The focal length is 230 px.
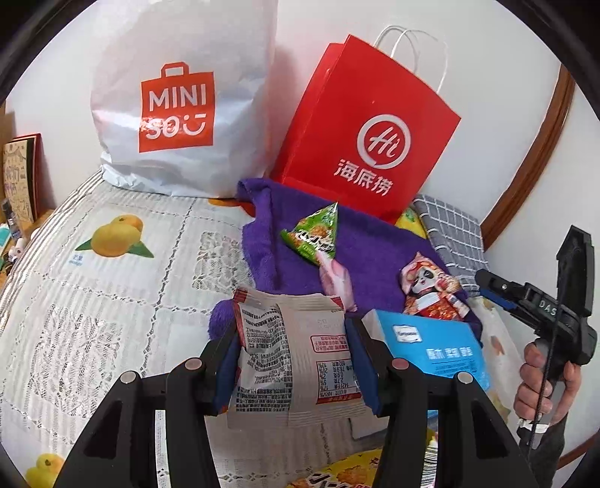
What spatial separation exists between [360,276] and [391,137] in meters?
0.200

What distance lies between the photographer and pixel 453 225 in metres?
0.472

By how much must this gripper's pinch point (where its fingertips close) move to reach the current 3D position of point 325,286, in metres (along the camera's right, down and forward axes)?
(0.025, -0.013, 0.061)

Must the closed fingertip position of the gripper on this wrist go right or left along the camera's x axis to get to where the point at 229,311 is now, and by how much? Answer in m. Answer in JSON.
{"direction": "left", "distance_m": 0.044}

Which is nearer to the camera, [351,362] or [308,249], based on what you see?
[351,362]

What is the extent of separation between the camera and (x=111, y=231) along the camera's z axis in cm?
17.6

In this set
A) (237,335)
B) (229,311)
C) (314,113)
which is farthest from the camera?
(314,113)

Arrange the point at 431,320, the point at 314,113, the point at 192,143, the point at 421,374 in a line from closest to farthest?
the point at 421,374
the point at 431,320
the point at 192,143
the point at 314,113

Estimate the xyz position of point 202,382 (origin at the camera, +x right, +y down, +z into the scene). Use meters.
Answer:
(-0.031, 0.041, 0.065)

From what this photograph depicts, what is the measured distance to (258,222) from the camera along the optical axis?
0.225 m

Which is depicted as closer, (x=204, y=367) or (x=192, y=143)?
(x=204, y=367)

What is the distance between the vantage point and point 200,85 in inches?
6.60

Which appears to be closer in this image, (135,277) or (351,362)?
(351,362)

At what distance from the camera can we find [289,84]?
287mm

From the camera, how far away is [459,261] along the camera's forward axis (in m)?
0.421

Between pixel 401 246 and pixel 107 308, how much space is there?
42.2cm

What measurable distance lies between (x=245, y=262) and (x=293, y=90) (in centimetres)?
28.7

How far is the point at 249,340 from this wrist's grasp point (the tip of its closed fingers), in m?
0.043

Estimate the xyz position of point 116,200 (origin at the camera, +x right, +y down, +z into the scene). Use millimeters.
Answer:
(-215, -73, 208)

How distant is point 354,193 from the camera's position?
1.095 feet

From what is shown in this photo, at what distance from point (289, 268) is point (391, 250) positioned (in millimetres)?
213

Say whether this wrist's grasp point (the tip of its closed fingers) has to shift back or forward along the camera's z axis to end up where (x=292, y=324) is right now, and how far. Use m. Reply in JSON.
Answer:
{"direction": "back", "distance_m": 0.030}

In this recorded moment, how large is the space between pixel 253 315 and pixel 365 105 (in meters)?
0.284

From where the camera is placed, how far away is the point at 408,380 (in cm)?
6.2

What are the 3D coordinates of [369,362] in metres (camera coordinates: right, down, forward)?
(0.026, 0.036, 0.074)

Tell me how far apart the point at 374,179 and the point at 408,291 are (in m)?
0.170

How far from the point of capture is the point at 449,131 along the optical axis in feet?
0.867
